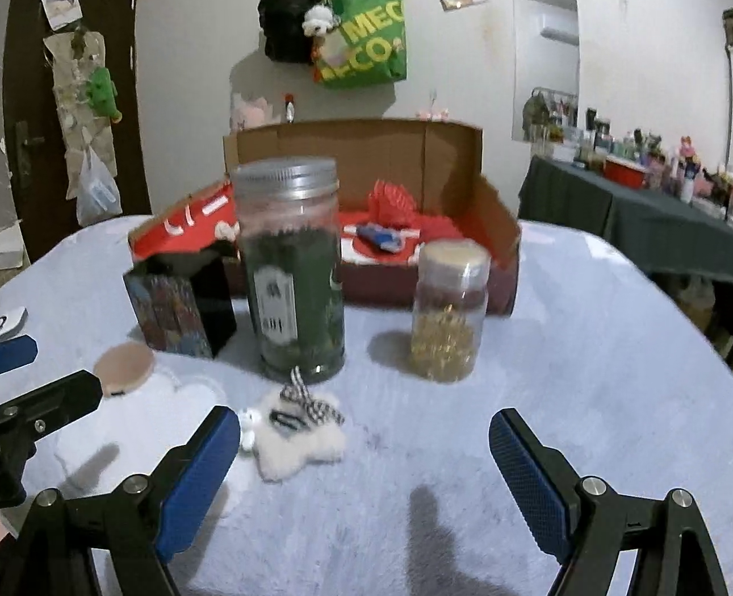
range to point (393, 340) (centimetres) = 24.7
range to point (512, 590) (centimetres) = 9.4
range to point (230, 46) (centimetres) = 116.4
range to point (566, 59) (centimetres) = 102.4
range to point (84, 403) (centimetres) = 10.8
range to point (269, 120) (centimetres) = 132.3
